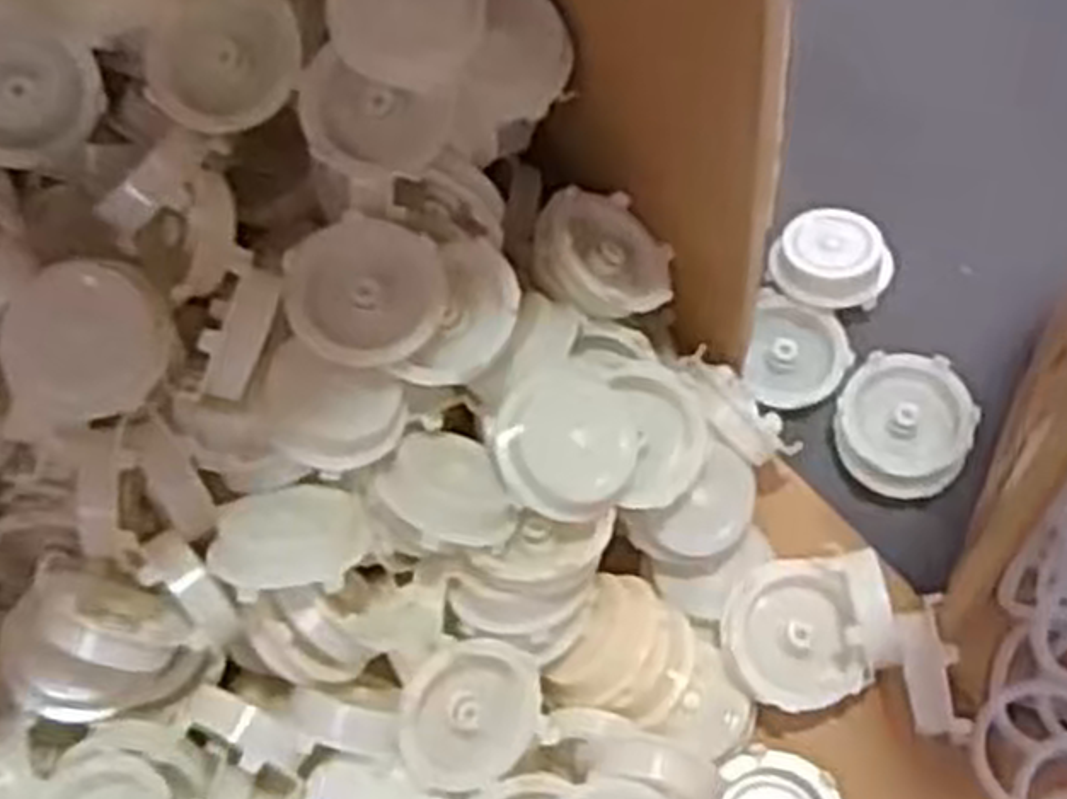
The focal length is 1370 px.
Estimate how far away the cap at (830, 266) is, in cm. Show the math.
Edge pixels: (766, 261), (895, 261)
Actual size ≈ 6.1 cm
Apparent size = 895 - 766 = 129 px
Distance from the camera = focal length * actual size / apparent size = 1370 * 6.1 / 129 = 64.8 cm
